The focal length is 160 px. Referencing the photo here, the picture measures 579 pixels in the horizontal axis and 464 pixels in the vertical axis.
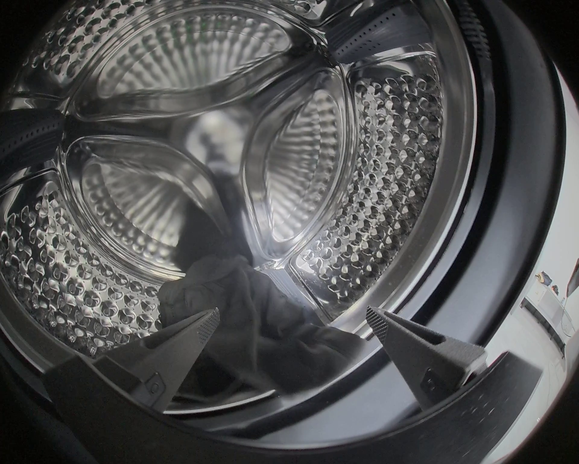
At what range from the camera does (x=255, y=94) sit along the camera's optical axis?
0.535 ft

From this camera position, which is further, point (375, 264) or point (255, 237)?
point (255, 237)

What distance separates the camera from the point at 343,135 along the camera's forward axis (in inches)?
10.85

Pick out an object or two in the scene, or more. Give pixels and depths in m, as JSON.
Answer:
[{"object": "steel drum", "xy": [385, 180], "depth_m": 0.223}]

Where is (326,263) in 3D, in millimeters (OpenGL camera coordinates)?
(69, -59, -286)

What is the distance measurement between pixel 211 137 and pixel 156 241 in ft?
0.605

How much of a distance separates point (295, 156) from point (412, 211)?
20.6 cm

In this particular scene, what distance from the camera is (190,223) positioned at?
0.727 feet

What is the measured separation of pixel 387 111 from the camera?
179mm

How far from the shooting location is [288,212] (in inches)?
11.96

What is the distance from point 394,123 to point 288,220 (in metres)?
0.253

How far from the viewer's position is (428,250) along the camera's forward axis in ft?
0.315

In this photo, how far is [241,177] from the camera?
0.214m

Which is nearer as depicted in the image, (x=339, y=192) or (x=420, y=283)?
(x=420, y=283)

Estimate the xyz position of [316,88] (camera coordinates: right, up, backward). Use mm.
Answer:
(46, 238, -202)

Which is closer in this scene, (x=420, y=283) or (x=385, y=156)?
(x=420, y=283)

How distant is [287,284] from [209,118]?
11.37 inches

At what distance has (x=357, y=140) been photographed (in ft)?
0.873
